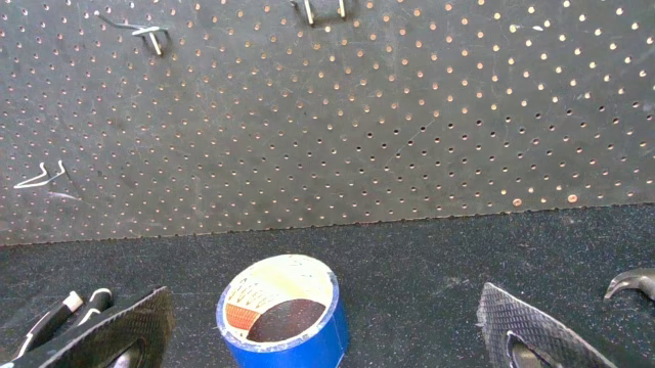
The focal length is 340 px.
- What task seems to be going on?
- Possibly picking up the tape roll
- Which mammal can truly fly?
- The bat
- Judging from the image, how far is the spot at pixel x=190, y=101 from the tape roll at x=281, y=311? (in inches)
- 8.9 inches.
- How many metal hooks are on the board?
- There are three metal hooks on the board.
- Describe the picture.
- A roll of blue tape sits on a dark speckled surface between two gripper fingers, with a dark pegboard behind it and a few other items near the edges.
